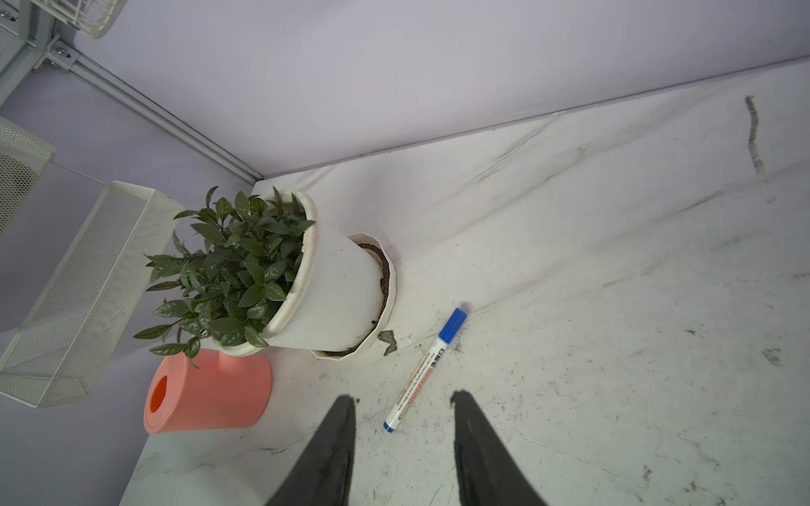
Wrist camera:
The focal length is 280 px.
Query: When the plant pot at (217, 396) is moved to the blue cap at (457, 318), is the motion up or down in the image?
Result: up
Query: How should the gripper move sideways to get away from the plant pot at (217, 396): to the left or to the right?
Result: right
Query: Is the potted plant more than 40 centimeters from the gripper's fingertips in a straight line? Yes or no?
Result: no
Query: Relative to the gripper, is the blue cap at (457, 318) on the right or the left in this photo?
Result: right
